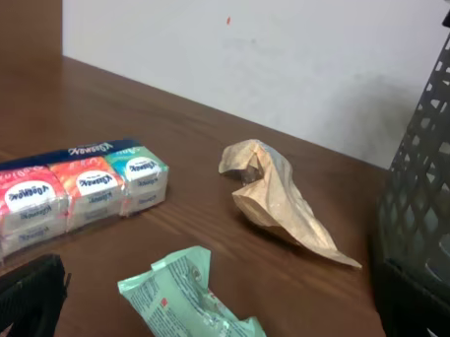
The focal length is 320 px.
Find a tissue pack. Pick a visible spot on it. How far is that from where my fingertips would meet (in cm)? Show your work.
Where the fingertips would meet: pixel (216, 273), depth ≈ 9.5 cm
Tissue pack: pixel (92, 182), depth ≈ 29.4 cm
Ahead = object depth − fingertip depth = 29.4 − 9.5 = 19.9 cm
Right of the fingertips ≈ -11.7 cm
Down from the fingertips ≈ -1.3 cm
Straight-line distance = √(ahead² + right² + down²) = √(19.9² + (-11.7)² + (-1.3)²) = 23.1 cm
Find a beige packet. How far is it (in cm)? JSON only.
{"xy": [271, 202], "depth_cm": 34.3}
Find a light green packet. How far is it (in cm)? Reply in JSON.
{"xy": [181, 310], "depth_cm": 22.4}
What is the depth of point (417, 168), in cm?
30.7
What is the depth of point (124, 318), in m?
0.251
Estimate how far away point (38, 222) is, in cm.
26.7
